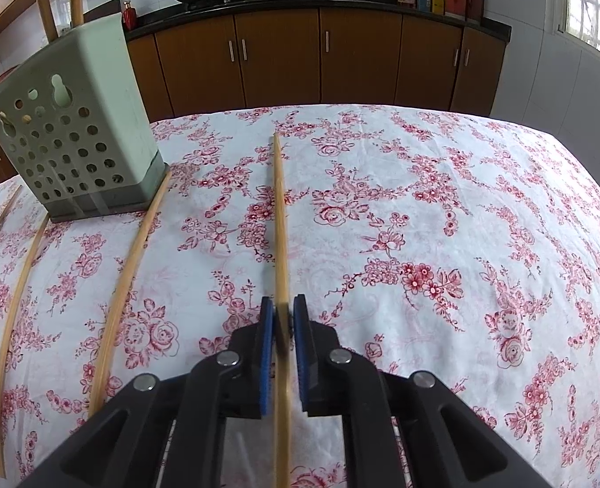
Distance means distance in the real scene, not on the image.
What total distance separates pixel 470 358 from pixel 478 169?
184 millimetres

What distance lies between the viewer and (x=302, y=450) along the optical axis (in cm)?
8.8

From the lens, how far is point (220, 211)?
174mm

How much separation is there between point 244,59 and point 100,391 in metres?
1.30

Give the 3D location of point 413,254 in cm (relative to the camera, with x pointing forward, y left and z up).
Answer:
(15.0, -6.7, -0.6)

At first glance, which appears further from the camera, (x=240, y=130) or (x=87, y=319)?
(x=240, y=130)

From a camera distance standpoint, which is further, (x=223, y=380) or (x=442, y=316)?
(x=442, y=316)

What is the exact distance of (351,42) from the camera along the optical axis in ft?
3.24

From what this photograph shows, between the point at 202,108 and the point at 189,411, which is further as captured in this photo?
the point at 202,108

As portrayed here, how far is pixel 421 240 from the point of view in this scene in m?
0.16

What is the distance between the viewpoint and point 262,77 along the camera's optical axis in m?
1.09

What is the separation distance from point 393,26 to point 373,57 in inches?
8.04

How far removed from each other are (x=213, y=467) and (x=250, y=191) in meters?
0.17

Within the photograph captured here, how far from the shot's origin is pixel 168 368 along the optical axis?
0.356 feet

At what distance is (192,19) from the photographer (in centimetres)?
79.8

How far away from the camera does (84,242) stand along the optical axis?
15.7 cm

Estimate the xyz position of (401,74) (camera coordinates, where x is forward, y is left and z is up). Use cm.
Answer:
(112.8, -53.6, 86.1)

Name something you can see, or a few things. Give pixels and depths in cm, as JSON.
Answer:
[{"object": "floral tablecloth", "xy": [439, 217], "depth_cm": 17.0}, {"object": "green perforated holder", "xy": [77, 138], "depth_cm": 12.1}]
